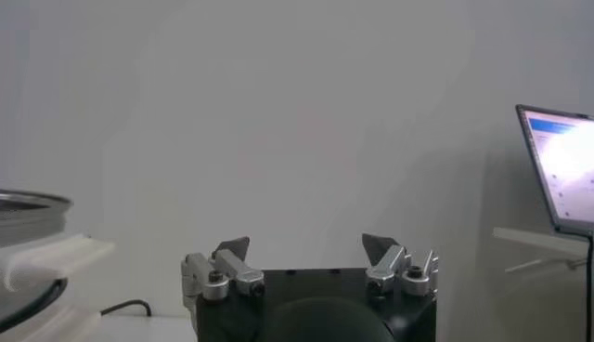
Compute the depth of pixel x=54, y=92 in camera coordinates. I need it in cm.
Roughly 52.1 centimeters from the viewpoint.
Find out if pixel x=168, y=98 is farther than 40 centimeters from the camera
Yes.
Can you estimate how far pixel x=426, y=224 is from pixel x=254, y=223 (cm)?
Around 34.2 centimeters.
what is distance of pixel x=426, y=224 to the camera
I need it in cm.
Pixel x=426, y=224 sits about 61.3 centimeters away.
From where this photo was taken, how far away is pixel x=223, y=105 (cm)?
That's 55.6 centimeters.
How far does the camera sit from pixel x=480, y=187 (cm)?
It's about 63.1 centimeters away.
